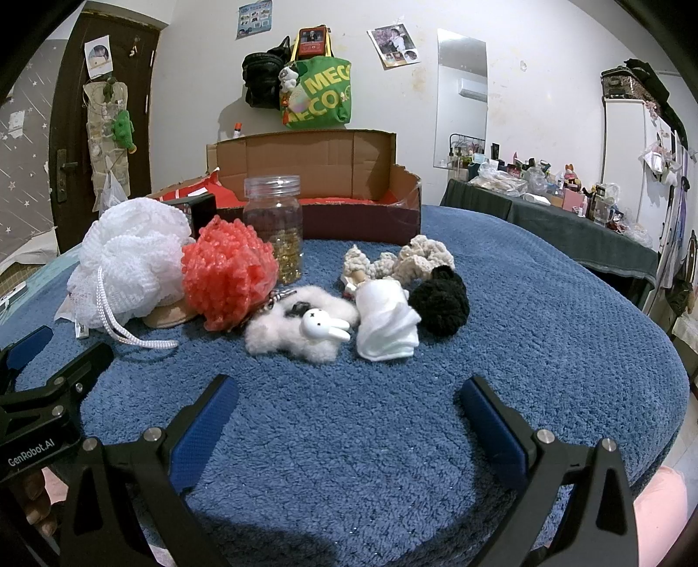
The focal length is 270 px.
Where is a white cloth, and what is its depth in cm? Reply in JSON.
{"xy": [386, 335], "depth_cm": 11.7}
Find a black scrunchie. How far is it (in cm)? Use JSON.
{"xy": [439, 300], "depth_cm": 13.0}
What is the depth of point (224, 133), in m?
1.16
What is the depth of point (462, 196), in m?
1.09
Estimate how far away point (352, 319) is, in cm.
14.0
